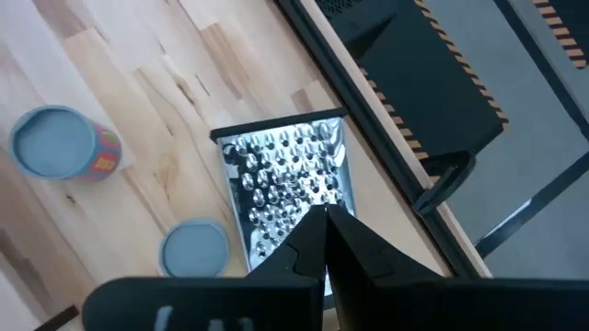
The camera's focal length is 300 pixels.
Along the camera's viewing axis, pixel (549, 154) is 1.447 meters out.
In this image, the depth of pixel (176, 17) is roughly 0.341 meters.
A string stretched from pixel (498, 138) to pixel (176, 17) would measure 1.519 meters.
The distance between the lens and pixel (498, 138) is 1.406 meters.
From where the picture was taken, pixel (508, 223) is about 1.362 meters away.
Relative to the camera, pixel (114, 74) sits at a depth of 0.323 meters.
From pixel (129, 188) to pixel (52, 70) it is 0.148 meters.
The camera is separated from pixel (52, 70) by 0.313 meters.
